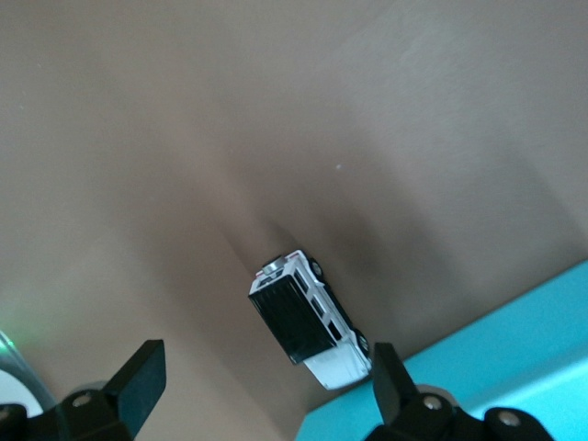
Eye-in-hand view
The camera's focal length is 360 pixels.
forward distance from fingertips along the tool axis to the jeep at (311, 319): 10.0 cm
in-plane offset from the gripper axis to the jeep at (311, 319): right: 2.3 cm, down: 2.5 cm
